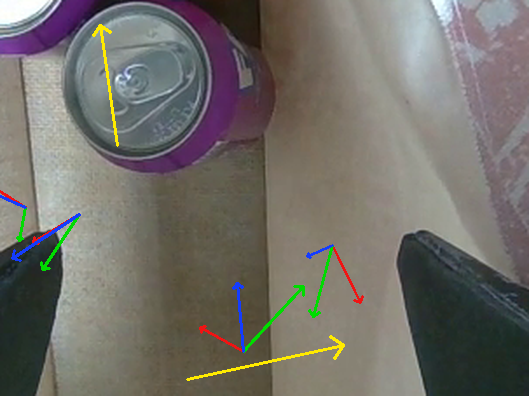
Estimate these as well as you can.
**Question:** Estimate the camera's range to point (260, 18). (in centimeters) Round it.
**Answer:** 33

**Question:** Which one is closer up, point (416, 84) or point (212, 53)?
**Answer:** point (416, 84)

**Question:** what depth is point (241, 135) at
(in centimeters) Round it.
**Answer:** 28

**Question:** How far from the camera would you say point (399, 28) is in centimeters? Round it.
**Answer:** 14

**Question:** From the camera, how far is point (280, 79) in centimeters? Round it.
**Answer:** 32

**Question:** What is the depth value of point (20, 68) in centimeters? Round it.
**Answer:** 34

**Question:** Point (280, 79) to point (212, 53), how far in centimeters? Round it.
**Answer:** 10

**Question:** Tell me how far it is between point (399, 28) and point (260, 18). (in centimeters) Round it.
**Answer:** 20

